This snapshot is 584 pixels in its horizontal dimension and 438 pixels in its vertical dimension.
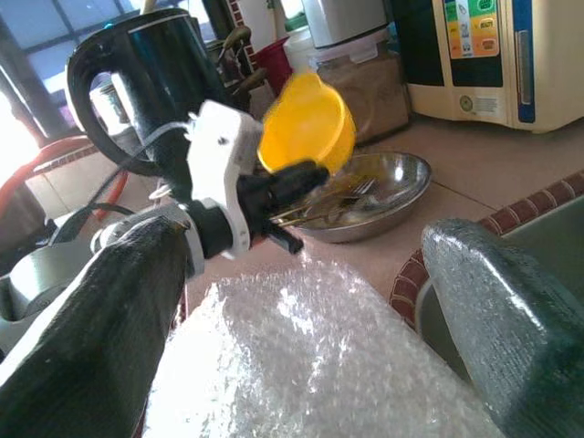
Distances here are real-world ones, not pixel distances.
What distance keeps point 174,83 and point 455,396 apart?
0.49 m

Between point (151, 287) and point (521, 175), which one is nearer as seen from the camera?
point (151, 287)

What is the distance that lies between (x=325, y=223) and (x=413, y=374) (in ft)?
0.72

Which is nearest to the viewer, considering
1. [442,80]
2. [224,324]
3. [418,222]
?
[224,324]

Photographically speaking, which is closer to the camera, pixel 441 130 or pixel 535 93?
pixel 535 93

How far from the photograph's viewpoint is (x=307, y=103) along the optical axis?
0.41 metres

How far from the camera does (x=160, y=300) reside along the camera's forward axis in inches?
3.06

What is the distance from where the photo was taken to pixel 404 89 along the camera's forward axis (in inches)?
20.90

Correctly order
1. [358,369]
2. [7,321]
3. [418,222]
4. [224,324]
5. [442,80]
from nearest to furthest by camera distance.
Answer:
1. [358,369]
2. [7,321]
3. [224,324]
4. [418,222]
5. [442,80]

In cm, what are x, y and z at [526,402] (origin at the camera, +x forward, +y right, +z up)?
(6.2, 4.0, -3.3)

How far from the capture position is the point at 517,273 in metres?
0.07

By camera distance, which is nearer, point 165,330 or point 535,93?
point 165,330

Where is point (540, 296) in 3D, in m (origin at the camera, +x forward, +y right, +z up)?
(0.061, 0.042, -0.014)

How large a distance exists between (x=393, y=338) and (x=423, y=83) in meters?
0.41

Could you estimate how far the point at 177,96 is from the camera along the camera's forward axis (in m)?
0.51

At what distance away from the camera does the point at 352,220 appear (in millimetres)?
375

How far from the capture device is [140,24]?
1.543ft

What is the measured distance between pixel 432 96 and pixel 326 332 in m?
0.39

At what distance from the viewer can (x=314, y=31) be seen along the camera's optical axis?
21.48 inches

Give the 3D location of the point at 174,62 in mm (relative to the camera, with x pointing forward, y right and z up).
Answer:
(496, -159, 206)

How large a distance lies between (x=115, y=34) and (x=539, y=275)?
544 mm

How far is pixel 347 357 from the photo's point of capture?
201mm

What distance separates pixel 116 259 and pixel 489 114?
0.45m
